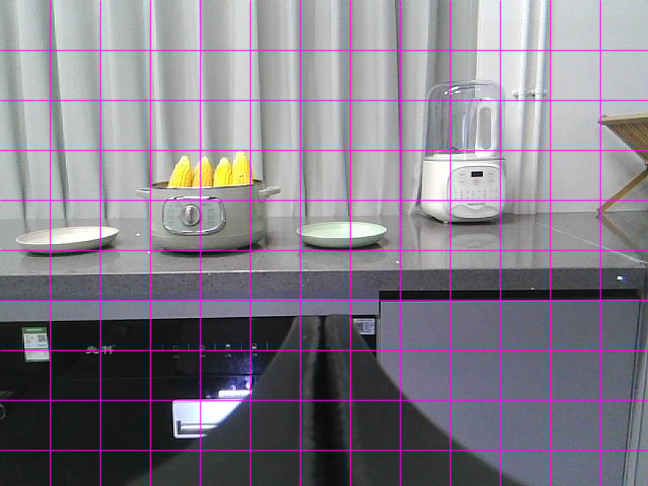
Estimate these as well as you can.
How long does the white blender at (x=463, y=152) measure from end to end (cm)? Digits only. 36.0
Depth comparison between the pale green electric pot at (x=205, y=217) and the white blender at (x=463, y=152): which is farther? white blender
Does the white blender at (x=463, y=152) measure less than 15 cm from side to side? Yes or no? no
